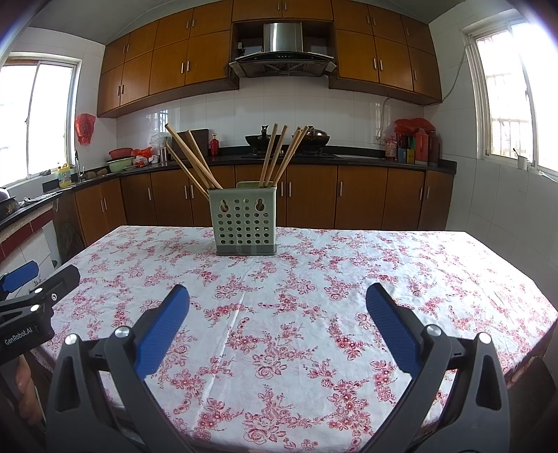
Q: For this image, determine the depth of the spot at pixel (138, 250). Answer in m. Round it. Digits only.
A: 0.4
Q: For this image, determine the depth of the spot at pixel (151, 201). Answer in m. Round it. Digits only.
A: 1.6
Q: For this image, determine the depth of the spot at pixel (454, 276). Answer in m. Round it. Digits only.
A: 0.3
